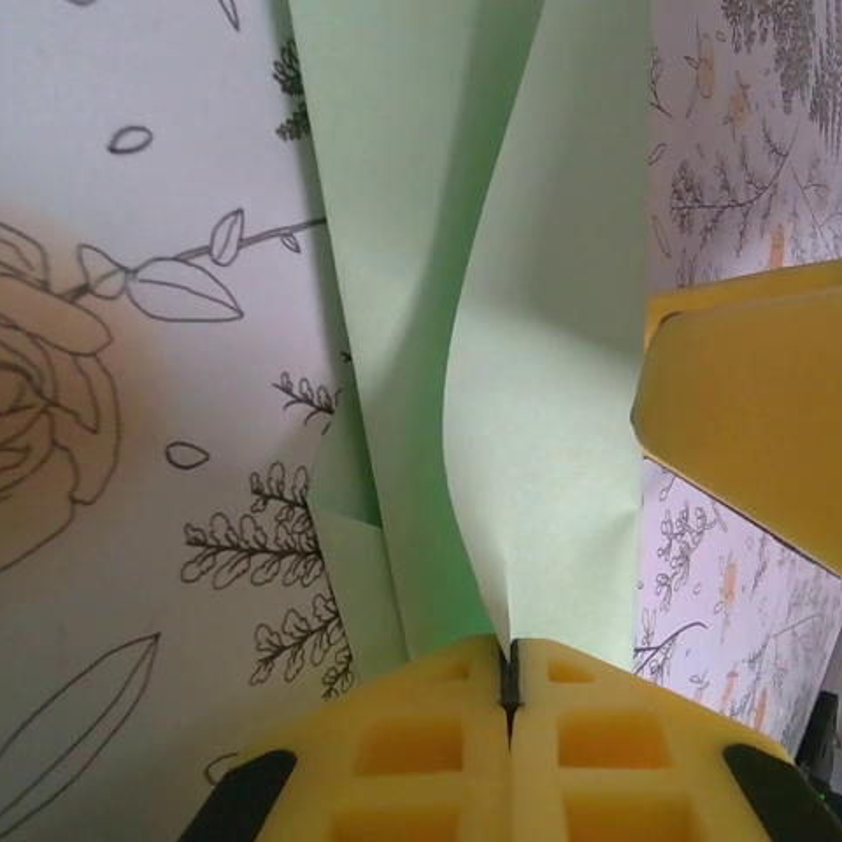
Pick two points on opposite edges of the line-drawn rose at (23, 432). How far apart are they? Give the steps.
Actual size: about 2.7 cm
Endpoints: (23, 235), (23, 556)
Size in pixels = 556 - 235 = 321 px
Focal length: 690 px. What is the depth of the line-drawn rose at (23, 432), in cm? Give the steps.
Depth = focal length * actual size / size in pixels = 690 * 2.7 / 321 = 5.8 cm
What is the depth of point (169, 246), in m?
0.065
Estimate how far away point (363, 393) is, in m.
0.084
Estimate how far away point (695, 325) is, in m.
0.073
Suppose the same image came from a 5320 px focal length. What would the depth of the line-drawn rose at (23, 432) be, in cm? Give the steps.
Depth = focal length * actual size / size in pixels = 5320 * 2.7 / 321 = 44.7 cm
